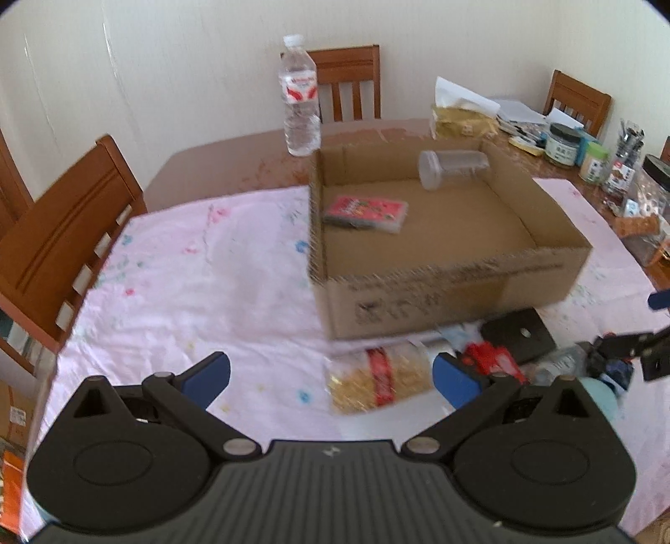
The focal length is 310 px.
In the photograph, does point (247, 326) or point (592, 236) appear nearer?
point (247, 326)

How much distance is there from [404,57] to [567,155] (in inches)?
36.03

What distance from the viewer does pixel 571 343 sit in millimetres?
231

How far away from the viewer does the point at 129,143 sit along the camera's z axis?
3.735 feet

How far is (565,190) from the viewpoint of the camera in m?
0.408

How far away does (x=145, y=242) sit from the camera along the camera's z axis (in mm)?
387

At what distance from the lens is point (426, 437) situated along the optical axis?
6.2 centimetres

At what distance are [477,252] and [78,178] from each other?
63.1 cm

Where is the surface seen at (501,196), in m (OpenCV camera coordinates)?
(0.227, -0.113, 0.364)

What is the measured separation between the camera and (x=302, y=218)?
38.8 centimetres

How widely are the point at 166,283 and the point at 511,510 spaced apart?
14.42 inches

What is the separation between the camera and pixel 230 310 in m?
0.292

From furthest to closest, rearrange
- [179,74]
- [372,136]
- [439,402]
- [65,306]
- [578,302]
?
[179,74] → [372,136] → [65,306] → [578,302] → [439,402]

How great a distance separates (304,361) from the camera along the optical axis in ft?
0.828

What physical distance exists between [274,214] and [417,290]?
0.240 m

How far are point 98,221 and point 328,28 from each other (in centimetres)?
108.6

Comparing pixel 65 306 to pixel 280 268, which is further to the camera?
pixel 65 306

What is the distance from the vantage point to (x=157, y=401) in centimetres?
7.4

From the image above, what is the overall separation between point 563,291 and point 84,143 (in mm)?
1808

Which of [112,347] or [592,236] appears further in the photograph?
[592,236]

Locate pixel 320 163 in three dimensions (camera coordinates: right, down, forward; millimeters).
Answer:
(-15, -153, 388)

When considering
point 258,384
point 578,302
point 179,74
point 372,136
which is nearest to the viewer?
point 258,384

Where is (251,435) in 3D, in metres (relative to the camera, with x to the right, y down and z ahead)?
(-0.061, 0.117, 0.210)
